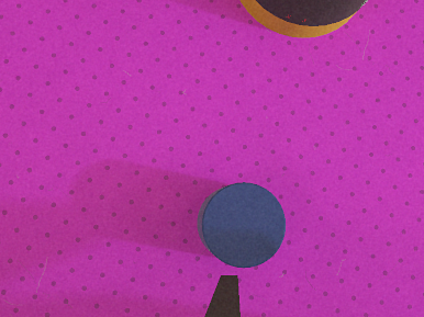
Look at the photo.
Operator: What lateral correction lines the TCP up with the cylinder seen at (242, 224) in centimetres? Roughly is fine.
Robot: Left 3 centimeters
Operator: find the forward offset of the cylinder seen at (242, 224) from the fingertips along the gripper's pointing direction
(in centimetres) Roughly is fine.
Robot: 3 centimeters
